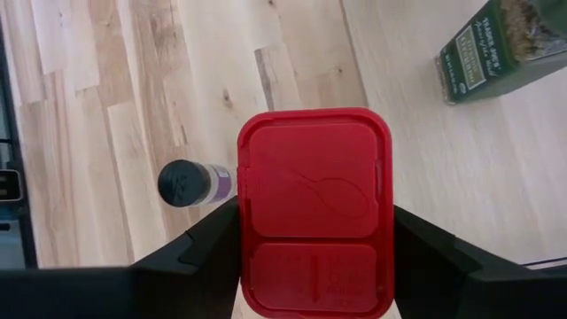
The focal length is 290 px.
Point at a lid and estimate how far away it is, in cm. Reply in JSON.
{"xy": [315, 203], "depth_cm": 8.5}
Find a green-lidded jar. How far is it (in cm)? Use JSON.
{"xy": [505, 51], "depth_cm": 14.4}
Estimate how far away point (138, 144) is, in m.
0.394
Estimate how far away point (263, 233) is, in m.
0.087
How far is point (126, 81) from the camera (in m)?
0.403
